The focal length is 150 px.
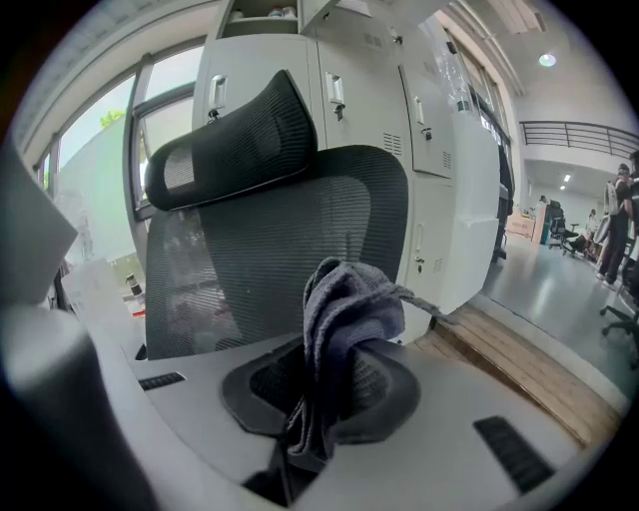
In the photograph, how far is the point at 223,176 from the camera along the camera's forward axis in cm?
18.9

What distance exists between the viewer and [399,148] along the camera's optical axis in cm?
38.5

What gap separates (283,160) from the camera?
15.8 centimetres

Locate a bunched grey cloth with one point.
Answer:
(344, 304)

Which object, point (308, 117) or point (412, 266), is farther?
point (412, 266)

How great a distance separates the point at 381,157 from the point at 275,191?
0.14m

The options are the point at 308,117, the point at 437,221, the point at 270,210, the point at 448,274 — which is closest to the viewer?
the point at 308,117

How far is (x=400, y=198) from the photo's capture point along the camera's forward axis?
0.15 metres

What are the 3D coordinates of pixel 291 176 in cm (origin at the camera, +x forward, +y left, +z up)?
(17.1, 3.9, 9.9)

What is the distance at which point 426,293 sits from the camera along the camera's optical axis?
626 millimetres

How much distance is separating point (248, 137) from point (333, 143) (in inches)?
9.79

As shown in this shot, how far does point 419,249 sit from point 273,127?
58.0cm

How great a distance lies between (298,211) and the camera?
0.602ft

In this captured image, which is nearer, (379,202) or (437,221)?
(379,202)

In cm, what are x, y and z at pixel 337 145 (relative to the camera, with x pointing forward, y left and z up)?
(33.3, -3.8, 28.2)

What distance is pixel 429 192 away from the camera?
18.31 inches

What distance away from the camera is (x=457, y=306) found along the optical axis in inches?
29.02

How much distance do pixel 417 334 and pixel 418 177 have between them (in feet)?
2.68
